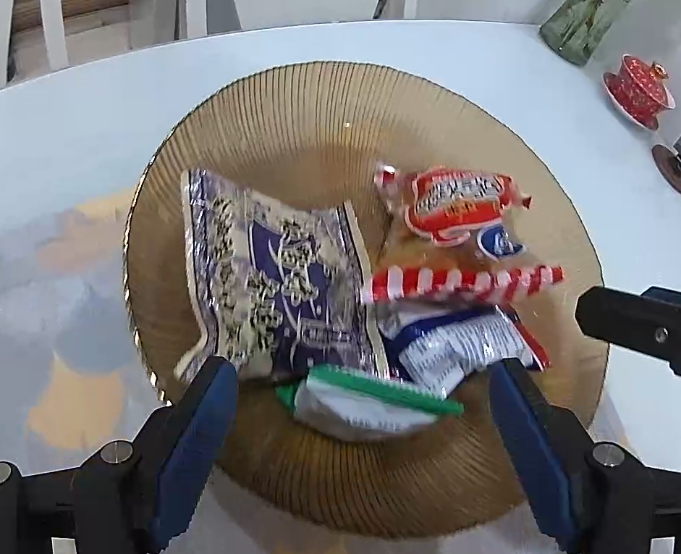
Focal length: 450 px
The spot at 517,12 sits 55.8 cm from the camera.
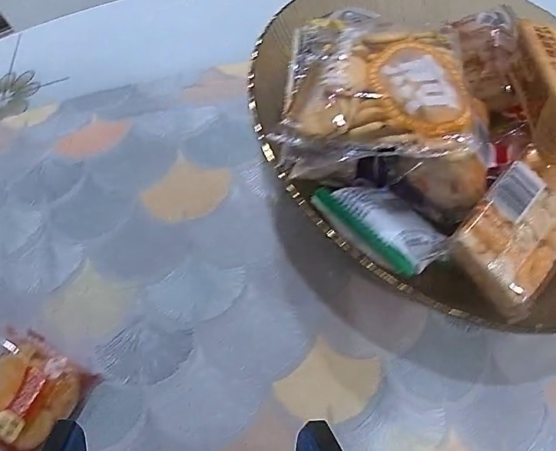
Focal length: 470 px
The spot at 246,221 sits 28.4 cm from the camera.
